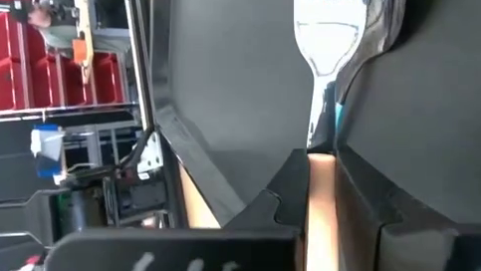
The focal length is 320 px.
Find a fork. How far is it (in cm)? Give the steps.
Position in the image: (330, 18)
Edge pixels: (296, 39), (360, 39)
Span in the image = 360 − 296 = 64 px
True span ≈ 2.0 cm
Distance from the camera = focal length × true span ÷ span in the image = 320 × 2.0 ÷ 64 = 10.0 cm
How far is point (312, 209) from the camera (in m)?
0.091
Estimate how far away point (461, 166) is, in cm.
13.5
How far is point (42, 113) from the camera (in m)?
2.924
